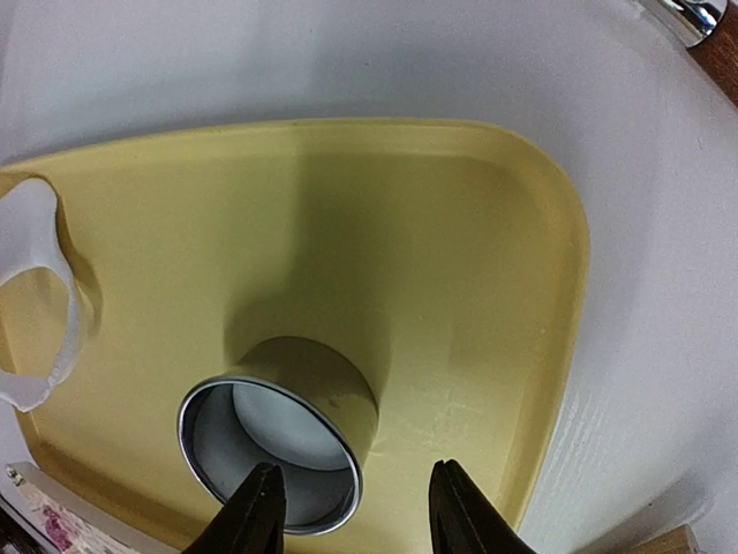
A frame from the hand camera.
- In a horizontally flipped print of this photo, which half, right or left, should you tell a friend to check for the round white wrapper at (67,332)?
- right
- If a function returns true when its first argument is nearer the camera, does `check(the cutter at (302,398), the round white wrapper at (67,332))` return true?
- yes
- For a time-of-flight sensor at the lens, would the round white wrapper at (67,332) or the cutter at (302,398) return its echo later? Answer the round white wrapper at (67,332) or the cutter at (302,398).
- the round white wrapper
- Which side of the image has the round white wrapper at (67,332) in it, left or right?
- left
